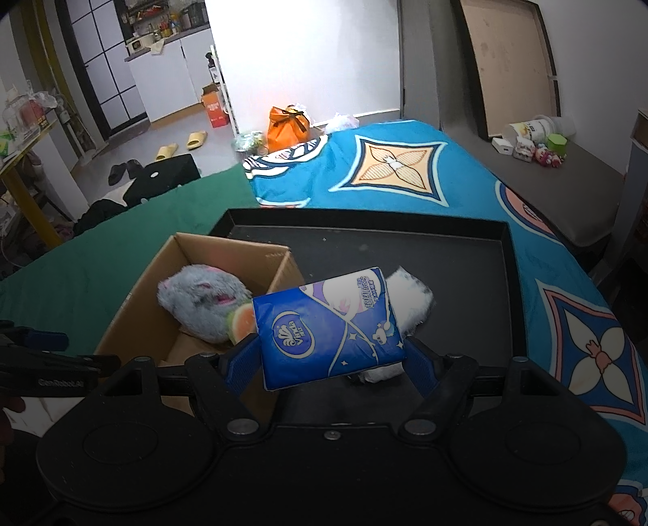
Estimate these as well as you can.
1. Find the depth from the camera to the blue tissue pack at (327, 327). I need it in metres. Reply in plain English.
The blue tissue pack at (327, 327) sits about 0.131 m away.
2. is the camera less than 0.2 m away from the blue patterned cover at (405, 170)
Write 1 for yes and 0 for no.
0
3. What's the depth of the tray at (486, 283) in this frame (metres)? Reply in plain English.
Approximately 0.326 m.
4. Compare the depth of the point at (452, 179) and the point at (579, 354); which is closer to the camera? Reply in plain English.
The point at (579, 354) is in front.
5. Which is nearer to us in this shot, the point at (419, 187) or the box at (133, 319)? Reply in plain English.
I'd say the box at (133, 319).
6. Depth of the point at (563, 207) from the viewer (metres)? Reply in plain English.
Looks like 0.430 m.
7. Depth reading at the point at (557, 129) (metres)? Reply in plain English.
It's 0.546 m away.
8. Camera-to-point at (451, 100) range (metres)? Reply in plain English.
About 0.599 m from the camera.
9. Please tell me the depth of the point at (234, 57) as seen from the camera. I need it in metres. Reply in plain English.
Around 1.086 m.
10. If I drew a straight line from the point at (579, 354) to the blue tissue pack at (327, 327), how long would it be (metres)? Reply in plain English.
~0.312 m
